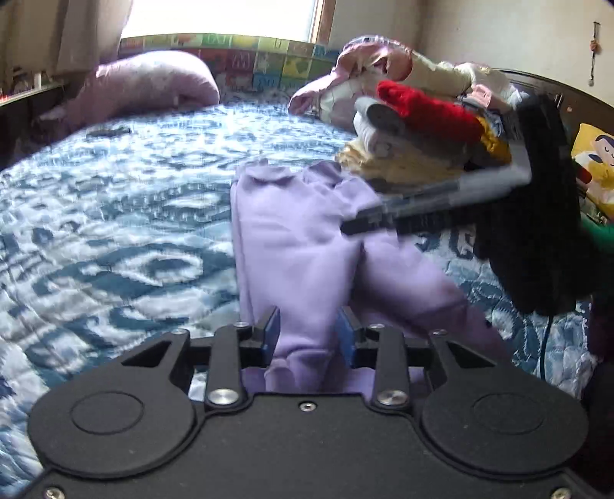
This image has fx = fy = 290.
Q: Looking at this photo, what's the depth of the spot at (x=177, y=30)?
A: Close to 48.1 inches.
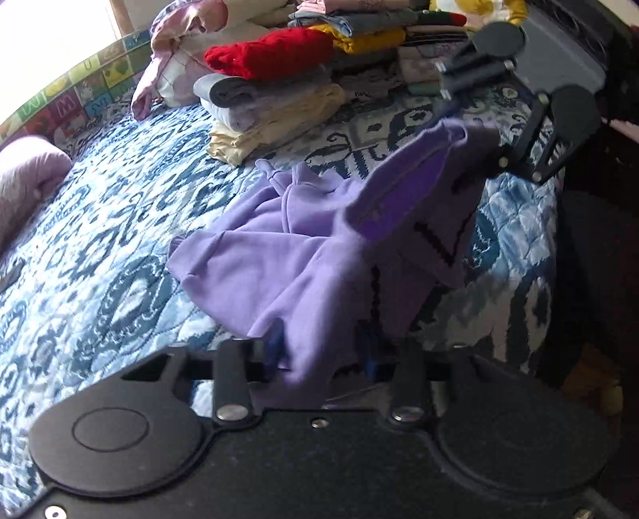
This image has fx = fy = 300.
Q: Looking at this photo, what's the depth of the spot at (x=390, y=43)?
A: Close to 20.4 inches.
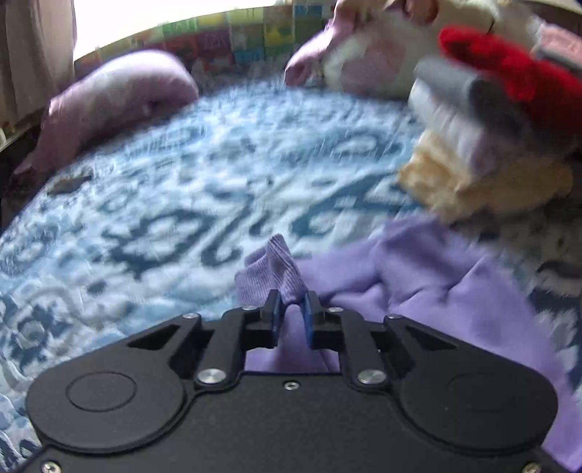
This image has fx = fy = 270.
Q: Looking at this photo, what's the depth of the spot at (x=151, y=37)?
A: Close to 38.1 inches.
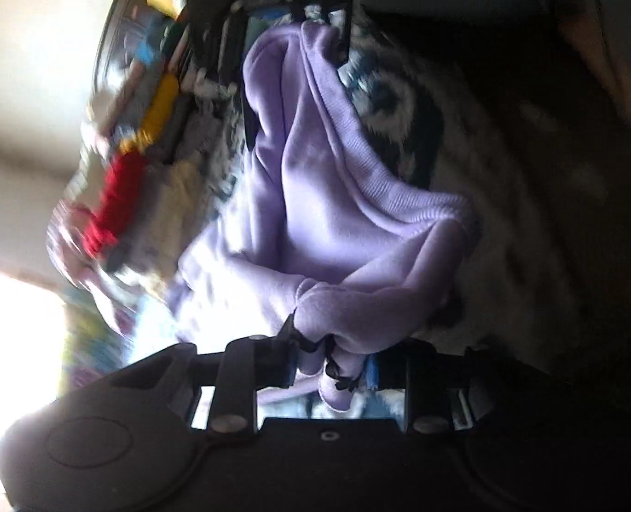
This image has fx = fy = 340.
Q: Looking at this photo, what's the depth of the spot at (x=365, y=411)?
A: Close to 6.4 inches.
